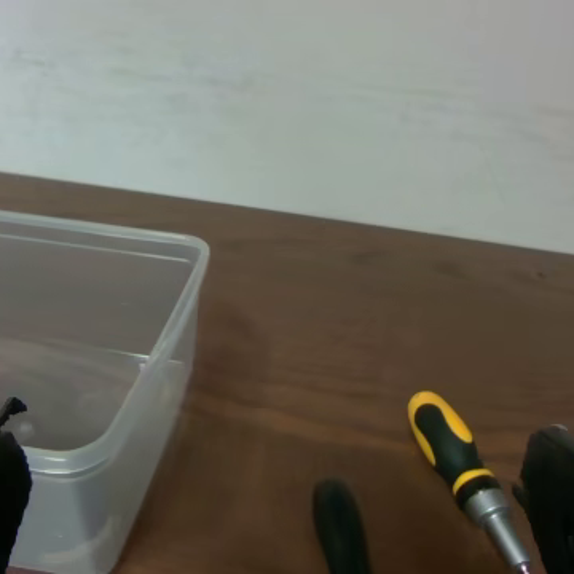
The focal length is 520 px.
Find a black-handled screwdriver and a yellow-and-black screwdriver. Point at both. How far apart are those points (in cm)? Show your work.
Black-handled screwdriver: at (338, 526), depth ≈ 26.6 cm
Yellow-and-black screwdriver: at (458, 455), depth ≈ 29.1 cm
Difference in the image plane ≈ 7.7 cm
Depth difference = 29.1 - 26.6 = 2.5 cm
Straight-line distance = √(difference in the image plane² + depth difference²) = √(7.7² + 2.5²) = 8.1 cm
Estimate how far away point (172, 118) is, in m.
0.57
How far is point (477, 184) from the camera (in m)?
0.56
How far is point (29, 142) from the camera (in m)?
0.63
